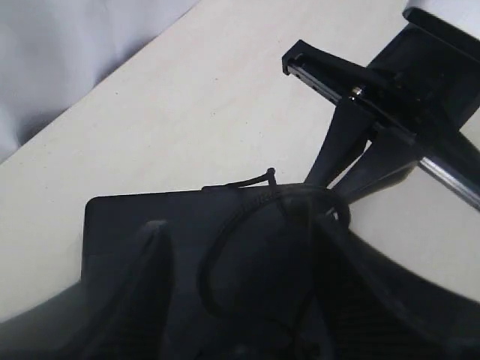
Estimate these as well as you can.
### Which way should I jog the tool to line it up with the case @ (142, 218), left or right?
left

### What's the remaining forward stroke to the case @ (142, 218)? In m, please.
0.226 metres

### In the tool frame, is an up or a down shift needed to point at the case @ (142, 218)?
down

